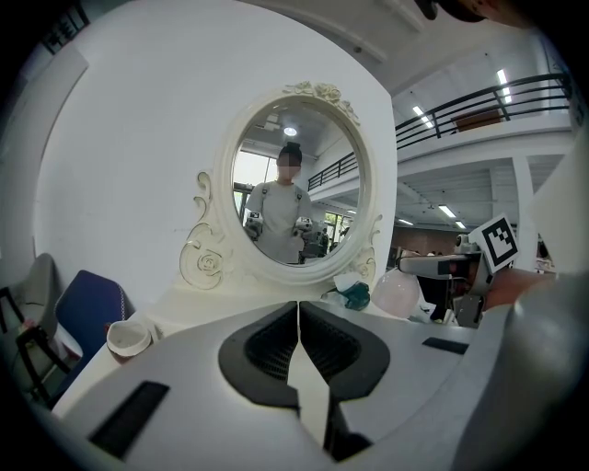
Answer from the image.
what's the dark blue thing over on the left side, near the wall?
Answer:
it's a blue chair.
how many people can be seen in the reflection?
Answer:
there's one person in the reflection.
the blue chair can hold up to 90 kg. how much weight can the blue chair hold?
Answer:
it can hold up to 90 kg.
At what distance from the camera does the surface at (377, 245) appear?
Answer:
19.9 in.
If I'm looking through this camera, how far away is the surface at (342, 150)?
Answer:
The depth is 17.9 in.
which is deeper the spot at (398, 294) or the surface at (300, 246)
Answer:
I'd go with the surface at (300, 246).
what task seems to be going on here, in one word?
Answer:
tidying
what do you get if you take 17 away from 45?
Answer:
it's 28
